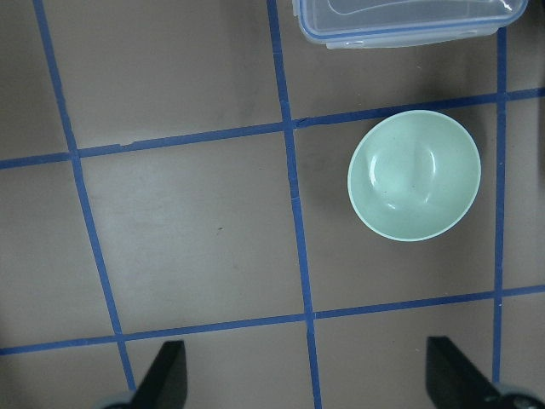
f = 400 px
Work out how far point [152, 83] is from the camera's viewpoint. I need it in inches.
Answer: The depth is 17.0 inches.
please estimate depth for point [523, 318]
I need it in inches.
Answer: Maybe 19.8 inches.
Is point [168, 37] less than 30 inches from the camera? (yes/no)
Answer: Yes.
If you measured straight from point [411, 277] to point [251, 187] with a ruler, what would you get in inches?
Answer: My estimate is 8.9 inches.
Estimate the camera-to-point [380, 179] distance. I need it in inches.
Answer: About 17.9 inches.
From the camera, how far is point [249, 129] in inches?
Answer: About 17.5 inches from the camera.
